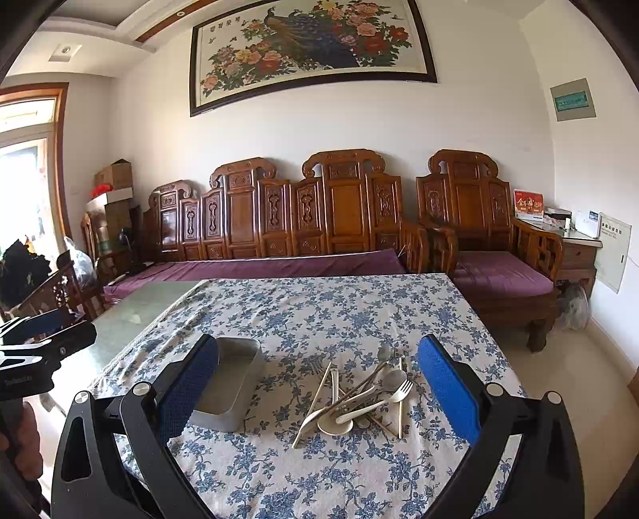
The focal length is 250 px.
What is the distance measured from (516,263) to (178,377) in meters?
1.514

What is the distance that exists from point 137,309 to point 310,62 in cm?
174.0

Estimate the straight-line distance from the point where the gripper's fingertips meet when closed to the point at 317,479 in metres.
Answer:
0.281

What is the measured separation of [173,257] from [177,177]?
65.4 cm

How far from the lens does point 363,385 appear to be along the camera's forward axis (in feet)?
1.380

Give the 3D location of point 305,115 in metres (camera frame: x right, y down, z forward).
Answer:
(-0.082, -1.008, 1.390)

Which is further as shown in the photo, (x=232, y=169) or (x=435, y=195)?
(x=232, y=169)

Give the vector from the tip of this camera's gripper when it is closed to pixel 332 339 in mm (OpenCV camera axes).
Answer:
(33, 128, 436)

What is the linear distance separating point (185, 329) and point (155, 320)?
0.168 m

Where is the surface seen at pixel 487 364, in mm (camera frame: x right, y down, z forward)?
(355, 198, 397)

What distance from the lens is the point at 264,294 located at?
0.820m

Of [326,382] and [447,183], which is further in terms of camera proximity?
[447,183]

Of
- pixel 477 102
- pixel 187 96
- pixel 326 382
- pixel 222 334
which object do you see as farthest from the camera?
pixel 187 96

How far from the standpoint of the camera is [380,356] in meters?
0.480

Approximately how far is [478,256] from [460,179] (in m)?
0.502

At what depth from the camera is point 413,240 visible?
1.071 m

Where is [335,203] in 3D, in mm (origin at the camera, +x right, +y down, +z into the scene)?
(105, -409, 1485)

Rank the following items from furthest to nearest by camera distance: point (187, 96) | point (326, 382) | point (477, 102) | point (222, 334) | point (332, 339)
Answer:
point (187, 96) > point (477, 102) > point (222, 334) > point (332, 339) > point (326, 382)

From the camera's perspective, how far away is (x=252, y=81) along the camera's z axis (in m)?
1.318

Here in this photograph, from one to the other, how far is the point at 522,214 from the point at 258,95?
200.4 cm

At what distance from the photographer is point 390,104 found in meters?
1.271

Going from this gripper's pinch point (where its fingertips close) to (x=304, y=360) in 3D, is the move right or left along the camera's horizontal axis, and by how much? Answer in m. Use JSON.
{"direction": "left", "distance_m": 0.031}

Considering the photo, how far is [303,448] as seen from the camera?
30.2cm

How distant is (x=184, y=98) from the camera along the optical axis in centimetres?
141.7

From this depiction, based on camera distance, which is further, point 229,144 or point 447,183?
point 229,144

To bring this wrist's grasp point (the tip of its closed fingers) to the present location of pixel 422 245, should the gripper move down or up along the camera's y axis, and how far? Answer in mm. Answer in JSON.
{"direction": "up", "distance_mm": 129}

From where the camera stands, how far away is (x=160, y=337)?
598mm
